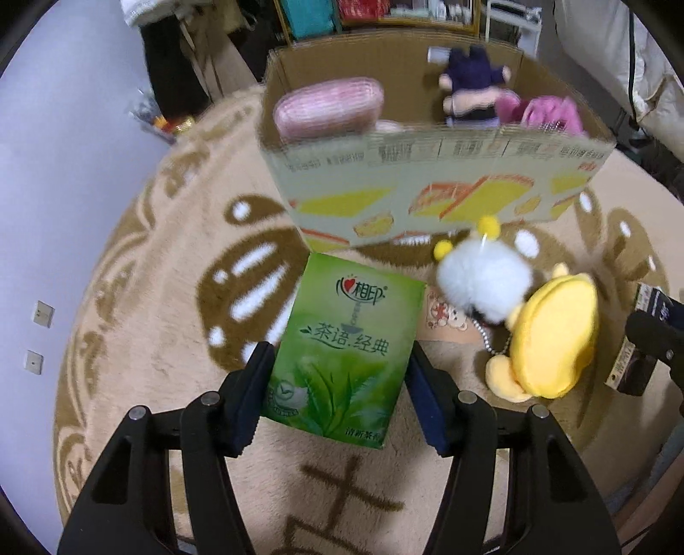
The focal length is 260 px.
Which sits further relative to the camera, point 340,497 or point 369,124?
point 340,497

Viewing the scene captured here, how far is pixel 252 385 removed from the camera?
0.268 ft

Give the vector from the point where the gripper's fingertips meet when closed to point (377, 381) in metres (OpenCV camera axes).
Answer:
(0.014, 0.003, -0.040)

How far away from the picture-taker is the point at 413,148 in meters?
0.109

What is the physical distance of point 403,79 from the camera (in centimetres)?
18.9

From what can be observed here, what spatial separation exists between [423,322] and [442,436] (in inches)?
4.57

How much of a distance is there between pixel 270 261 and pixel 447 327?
0.143 meters

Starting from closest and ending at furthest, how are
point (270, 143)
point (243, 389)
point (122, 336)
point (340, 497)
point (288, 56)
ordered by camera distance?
point (243, 389) → point (270, 143) → point (340, 497) → point (288, 56) → point (122, 336)

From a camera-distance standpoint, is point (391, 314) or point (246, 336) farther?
point (246, 336)

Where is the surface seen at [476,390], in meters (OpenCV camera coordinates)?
(0.094, 0.075, 0.149)

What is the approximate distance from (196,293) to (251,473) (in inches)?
6.08

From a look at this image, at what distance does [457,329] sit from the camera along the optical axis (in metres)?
0.168

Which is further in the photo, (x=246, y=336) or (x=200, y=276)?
(x=200, y=276)

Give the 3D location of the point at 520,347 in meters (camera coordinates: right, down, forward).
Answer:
(0.104, 0.039, 0.120)

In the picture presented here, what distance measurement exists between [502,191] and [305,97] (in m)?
0.137

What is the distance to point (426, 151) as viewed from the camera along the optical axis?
11.2 cm

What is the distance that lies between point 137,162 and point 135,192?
0.431 feet

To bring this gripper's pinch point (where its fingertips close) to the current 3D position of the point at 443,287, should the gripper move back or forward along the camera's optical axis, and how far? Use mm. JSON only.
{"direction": "forward", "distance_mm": 19}

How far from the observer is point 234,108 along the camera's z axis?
36.6cm

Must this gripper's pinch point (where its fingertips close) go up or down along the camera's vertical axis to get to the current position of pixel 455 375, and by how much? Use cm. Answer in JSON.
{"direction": "down", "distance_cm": 3.0}

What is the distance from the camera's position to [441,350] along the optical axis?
165 mm

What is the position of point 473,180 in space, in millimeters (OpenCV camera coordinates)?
(80, -59, 134)

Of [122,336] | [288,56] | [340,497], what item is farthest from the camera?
[122,336]

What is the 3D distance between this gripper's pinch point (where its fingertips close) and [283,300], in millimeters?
79

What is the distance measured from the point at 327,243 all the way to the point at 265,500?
0.200 meters

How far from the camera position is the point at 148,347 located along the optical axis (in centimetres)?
19.3

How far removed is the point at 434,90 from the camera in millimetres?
200
